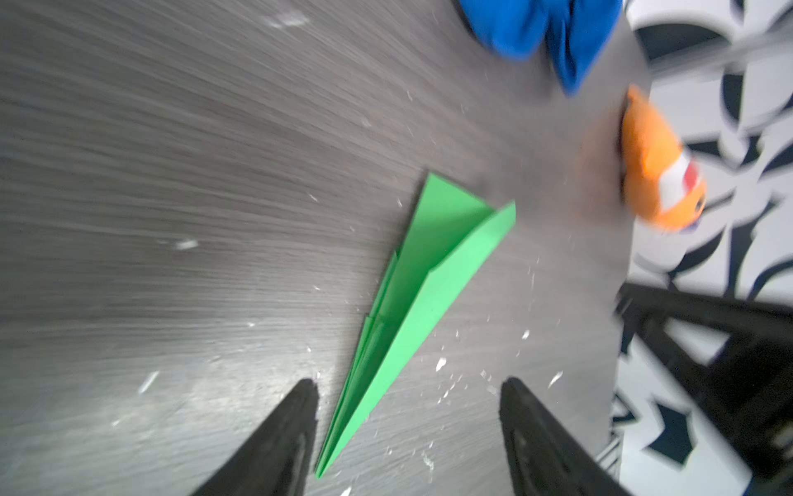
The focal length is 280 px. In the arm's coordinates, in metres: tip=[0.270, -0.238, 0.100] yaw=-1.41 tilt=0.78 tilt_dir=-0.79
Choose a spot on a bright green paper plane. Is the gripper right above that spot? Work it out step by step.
Bright green paper plane: pixel (428, 286)
Spot straight below the gripper: (309, 326)
Offset right in the picture ≈ 0.061 m
Offset up in the picture ≈ 0.019 m
Picture right, in the arm's axes = (cos(yaw), sin(yaw)) = (cos(-1.41), sin(-1.41)) = (0.160, -0.987)
Picture up, in the arm's axes = (-sin(yaw), cos(yaw)) = (0.987, 0.160)
Move = offset right × picture right + offset up × picture up = 0.061 × (0.160, -0.987) + 0.019 × (0.987, 0.160) = (0.029, -0.057) m
Goal = tip + move = (0.270, -0.238) + (0.029, -0.057) = (0.299, -0.295) m
Distance to move = √(0.029² + (-0.057)²) = 0.064 m
Lined up (within 0.02 m)? 0.064 ≥ 0.02, so no
